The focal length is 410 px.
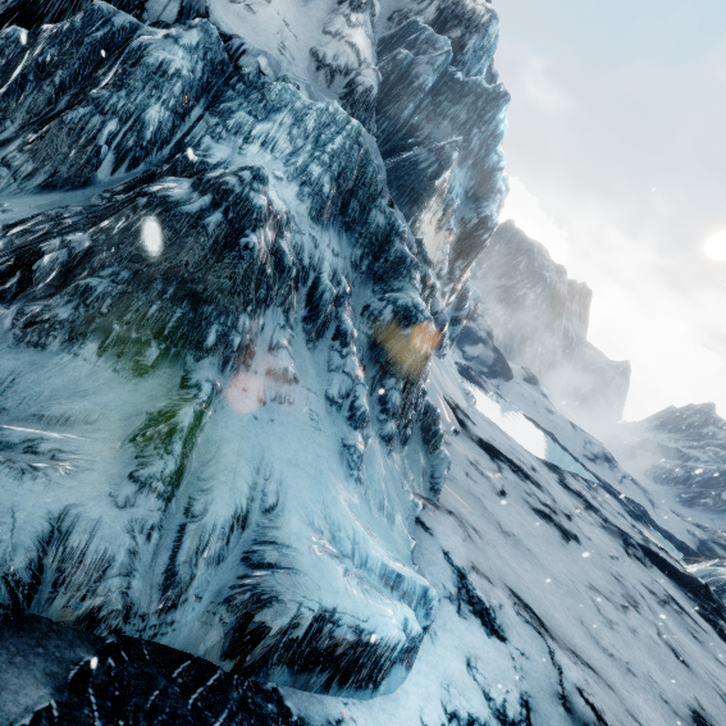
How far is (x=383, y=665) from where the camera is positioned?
425 cm

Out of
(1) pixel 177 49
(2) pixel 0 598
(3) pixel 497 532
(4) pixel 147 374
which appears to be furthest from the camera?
(3) pixel 497 532

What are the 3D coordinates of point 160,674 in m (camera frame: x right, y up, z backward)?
(-1.52, -2.34, -3.03)

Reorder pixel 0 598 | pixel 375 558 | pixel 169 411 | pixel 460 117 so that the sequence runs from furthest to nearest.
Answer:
pixel 460 117 > pixel 375 558 > pixel 169 411 > pixel 0 598

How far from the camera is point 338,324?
7197mm

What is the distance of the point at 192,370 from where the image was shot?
469 centimetres

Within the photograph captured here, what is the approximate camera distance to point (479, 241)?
24.4 metres

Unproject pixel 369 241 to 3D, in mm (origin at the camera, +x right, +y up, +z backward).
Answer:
(117, 2495, -8422)

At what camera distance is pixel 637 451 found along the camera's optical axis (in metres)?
77.6

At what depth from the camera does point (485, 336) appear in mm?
56213

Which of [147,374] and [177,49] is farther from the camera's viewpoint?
[177,49]

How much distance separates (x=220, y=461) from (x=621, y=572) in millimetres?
16530

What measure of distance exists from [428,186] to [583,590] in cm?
1725

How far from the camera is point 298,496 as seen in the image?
16.0 ft

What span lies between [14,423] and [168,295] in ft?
6.22

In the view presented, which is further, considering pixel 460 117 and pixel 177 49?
pixel 460 117

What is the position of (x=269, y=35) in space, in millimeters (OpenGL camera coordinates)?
(-3607, 12552, -15528)

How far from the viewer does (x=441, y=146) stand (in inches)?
778

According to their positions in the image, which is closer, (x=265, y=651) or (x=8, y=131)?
(x=265, y=651)

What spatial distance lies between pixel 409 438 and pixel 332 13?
21250 mm

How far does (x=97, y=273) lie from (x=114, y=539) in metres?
2.80

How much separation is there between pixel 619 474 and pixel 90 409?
184 feet

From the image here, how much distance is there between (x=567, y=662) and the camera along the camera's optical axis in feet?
23.0
